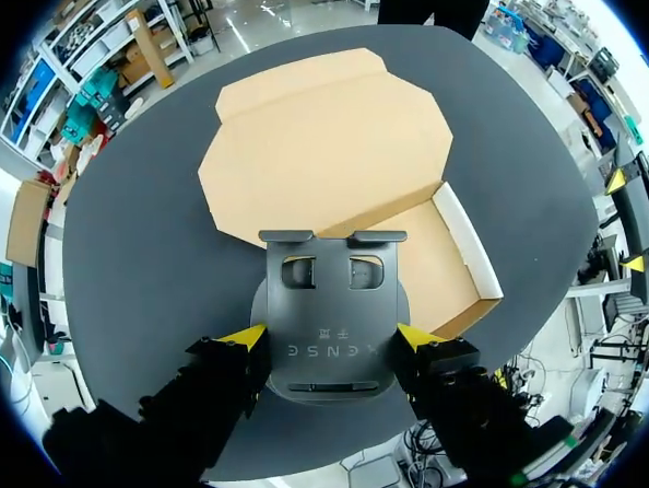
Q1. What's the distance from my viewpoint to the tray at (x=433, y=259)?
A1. 9.1 in.

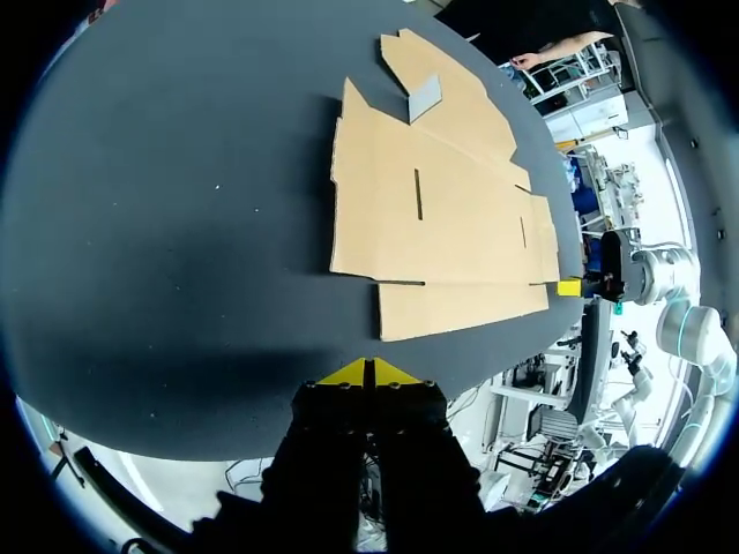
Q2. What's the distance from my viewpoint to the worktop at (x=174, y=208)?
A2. 3.7 in.

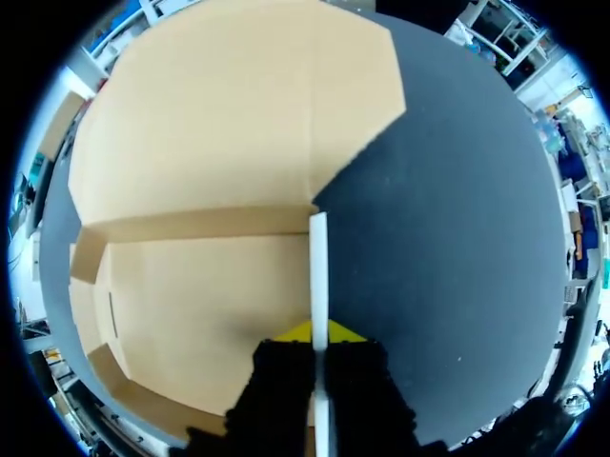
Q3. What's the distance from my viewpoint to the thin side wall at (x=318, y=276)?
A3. 3.2 in.

